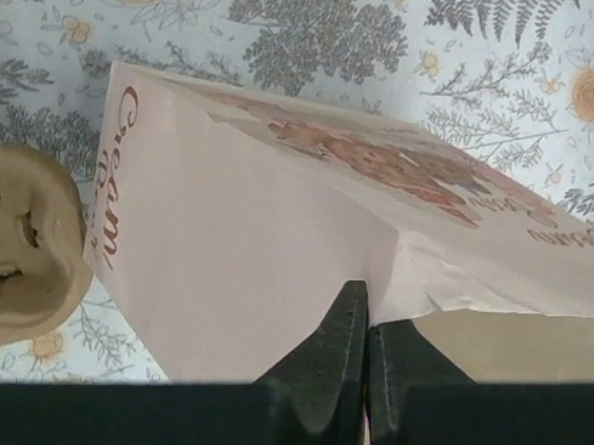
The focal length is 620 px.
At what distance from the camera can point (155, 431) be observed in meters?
0.034

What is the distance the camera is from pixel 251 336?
194 mm

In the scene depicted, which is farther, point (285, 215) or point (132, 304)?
point (132, 304)

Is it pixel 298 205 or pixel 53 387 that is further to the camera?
pixel 298 205

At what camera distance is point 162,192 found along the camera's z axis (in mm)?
255

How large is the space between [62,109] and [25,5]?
65mm

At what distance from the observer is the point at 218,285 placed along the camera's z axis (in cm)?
21.2

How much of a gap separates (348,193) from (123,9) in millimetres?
305

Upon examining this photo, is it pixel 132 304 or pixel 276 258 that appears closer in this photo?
pixel 276 258

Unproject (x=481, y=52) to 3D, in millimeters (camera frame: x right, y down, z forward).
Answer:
(145, -134, 465)

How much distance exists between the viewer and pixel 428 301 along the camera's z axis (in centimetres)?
12.6

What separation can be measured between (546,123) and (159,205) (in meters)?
0.357

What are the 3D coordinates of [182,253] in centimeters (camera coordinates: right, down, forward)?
(-4.1, 1.2, 23.7)

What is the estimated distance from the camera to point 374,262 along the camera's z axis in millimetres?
143

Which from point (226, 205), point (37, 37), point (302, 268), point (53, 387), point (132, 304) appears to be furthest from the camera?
point (37, 37)

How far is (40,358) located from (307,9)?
0.297 m

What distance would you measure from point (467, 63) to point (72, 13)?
279mm

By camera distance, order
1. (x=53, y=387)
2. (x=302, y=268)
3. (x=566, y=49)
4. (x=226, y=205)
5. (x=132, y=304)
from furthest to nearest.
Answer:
(x=566, y=49) > (x=132, y=304) > (x=226, y=205) > (x=302, y=268) > (x=53, y=387)

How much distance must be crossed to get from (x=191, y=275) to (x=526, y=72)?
0.361 m

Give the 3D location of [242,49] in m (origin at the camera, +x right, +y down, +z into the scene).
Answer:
(-0.036, -0.119, 0.428)

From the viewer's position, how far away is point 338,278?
159 mm

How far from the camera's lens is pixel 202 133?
22.9cm

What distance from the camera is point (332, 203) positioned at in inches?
6.44
